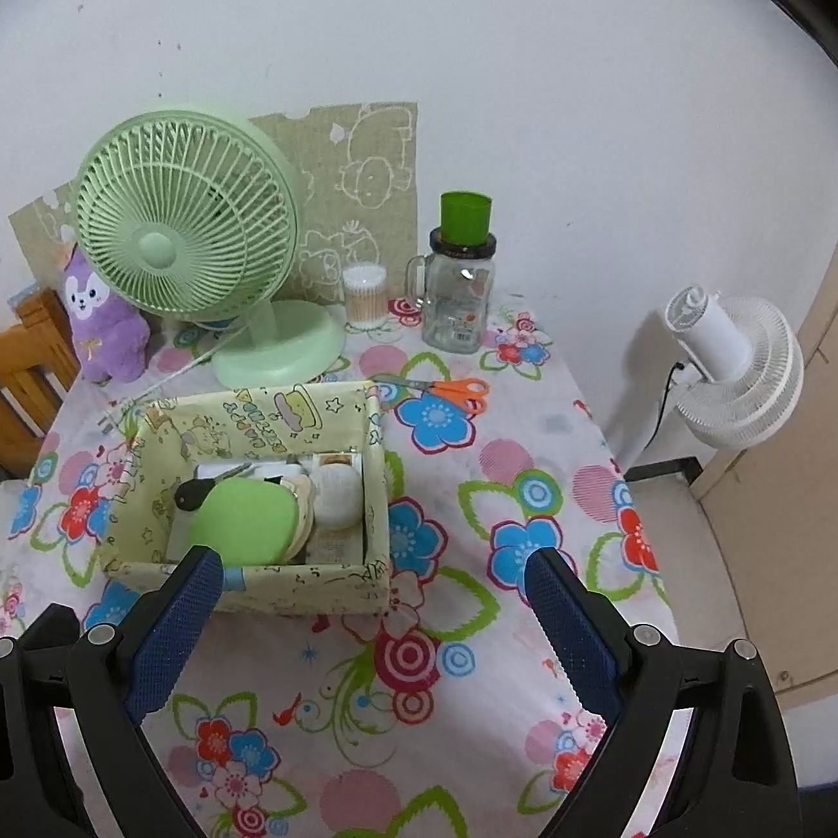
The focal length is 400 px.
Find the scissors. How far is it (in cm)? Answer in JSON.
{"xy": [467, 394], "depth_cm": 42.4}
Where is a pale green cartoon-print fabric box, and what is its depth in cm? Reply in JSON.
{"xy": [259, 423], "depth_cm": 32.6}
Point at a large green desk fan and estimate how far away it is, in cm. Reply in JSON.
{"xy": [187, 205], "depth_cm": 22.5}
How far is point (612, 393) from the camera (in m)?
0.770
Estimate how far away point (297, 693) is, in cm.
25.0
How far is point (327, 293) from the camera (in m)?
0.547
